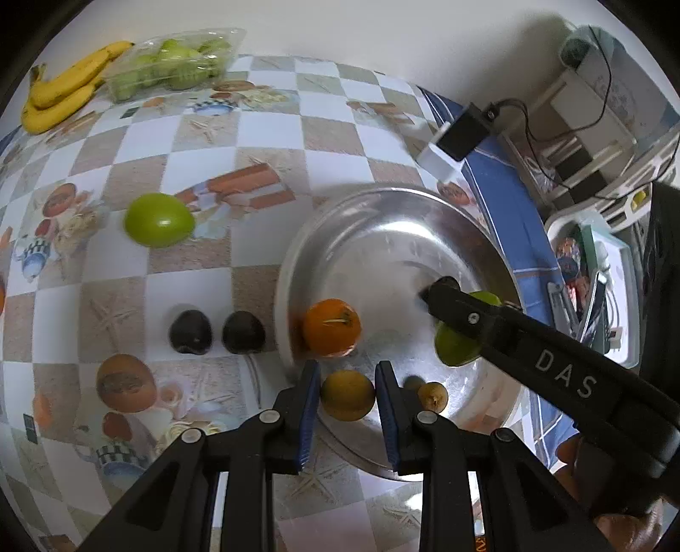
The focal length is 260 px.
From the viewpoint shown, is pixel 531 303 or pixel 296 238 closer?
pixel 296 238

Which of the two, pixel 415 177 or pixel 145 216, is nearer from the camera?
pixel 145 216

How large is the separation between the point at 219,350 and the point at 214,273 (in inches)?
2.11

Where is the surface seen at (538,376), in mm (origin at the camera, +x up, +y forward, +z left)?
(-22, 56, -54)

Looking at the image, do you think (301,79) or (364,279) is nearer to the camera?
(364,279)

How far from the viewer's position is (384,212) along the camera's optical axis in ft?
0.68

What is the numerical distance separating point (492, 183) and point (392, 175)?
202 mm

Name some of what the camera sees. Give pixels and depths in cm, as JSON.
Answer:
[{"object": "small yellow-brown round fruit", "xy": [347, 395], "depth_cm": 11.1}]

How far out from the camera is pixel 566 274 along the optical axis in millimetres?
352

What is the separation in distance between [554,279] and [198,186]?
1.602ft

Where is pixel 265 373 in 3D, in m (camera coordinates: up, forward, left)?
(-0.048, 0.159, 0.051)

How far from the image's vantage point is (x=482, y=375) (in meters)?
0.21

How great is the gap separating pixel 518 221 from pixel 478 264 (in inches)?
6.93

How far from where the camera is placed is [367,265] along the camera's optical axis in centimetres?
20.5

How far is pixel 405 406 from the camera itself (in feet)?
0.28

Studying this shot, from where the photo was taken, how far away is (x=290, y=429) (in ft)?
0.24

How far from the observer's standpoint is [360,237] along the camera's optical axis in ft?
0.68

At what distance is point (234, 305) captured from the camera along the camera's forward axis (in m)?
0.16
